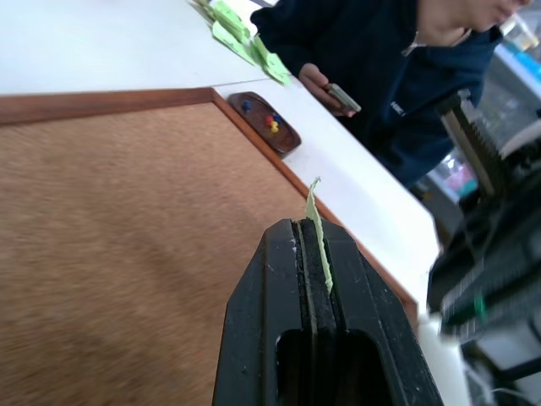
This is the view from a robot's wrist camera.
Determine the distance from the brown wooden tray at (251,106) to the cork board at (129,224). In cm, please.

26.1 cm.

